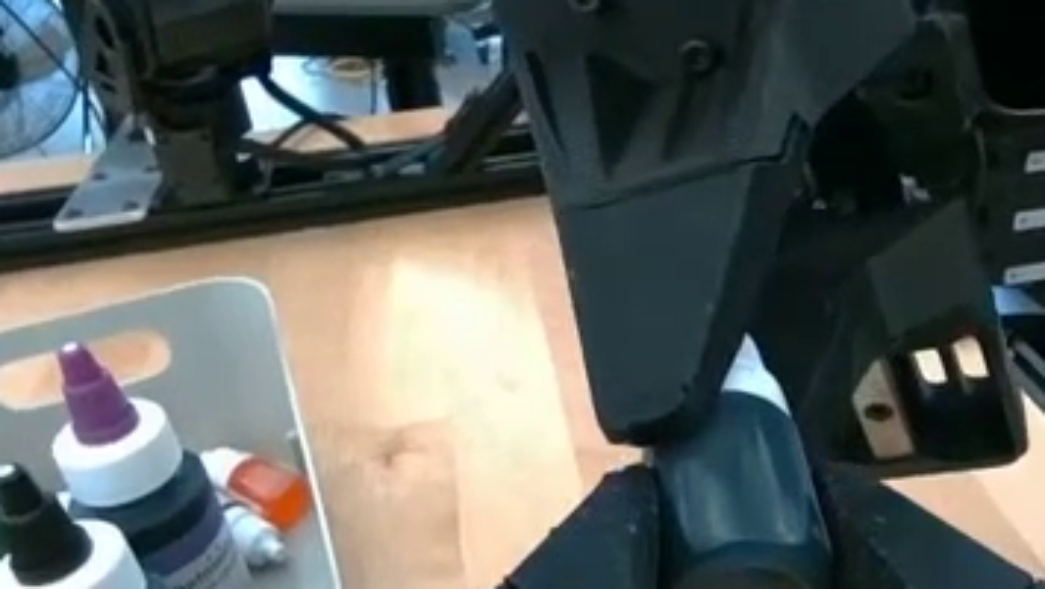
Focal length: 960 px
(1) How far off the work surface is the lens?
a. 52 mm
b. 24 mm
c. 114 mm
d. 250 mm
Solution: d. 250 mm
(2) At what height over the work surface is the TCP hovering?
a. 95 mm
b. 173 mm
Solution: b. 173 mm
